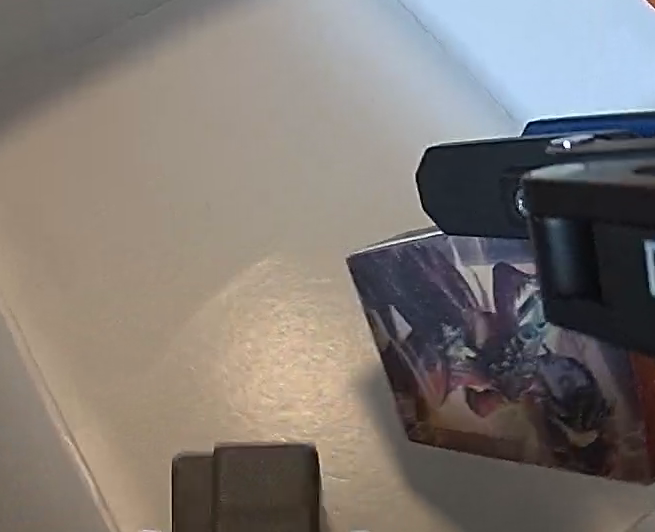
Query: Which is further off, the surface at (x=68, y=435) or the surface at (x=149, y=28)? Return JSON.
Result: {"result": "surface at (x=149, y=28)"}
Query: From the camera, how far is the surface at (x=262, y=62) (metres)? Return JSON.
Result: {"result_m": 0.312}
Query: In this picture, how far from the camera is the surface at (x=51, y=336) (metres)? Return JSON.
Result: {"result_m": 0.256}
Query: How far does the camera sit from the surface at (x=386, y=213) (metres)? Return JSON.
Result: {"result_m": 0.278}
Query: Is the camera more than 0.2 metres away from the surface at (x=172, y=407)? Return JSON.
Result: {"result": true}
Query: Can you tell how far the surface at (x=300, y=3) is from the camera (metres)? Return JSON.
Result: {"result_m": 0.328}
Query: Using depth, how far is the surface at (x=51, y=336) from the surface at (x=68, y=435) (metres)? Return JSON.
Result: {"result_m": 0.039}
